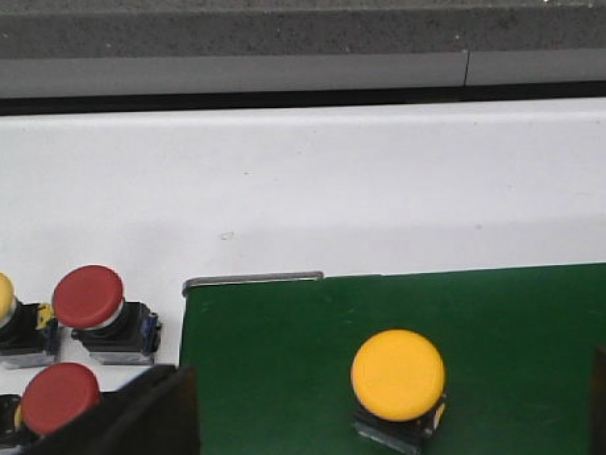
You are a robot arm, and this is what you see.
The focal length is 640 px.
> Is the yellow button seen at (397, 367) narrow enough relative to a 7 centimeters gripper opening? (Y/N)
Y
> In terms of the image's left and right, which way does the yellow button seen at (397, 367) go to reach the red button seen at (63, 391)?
left
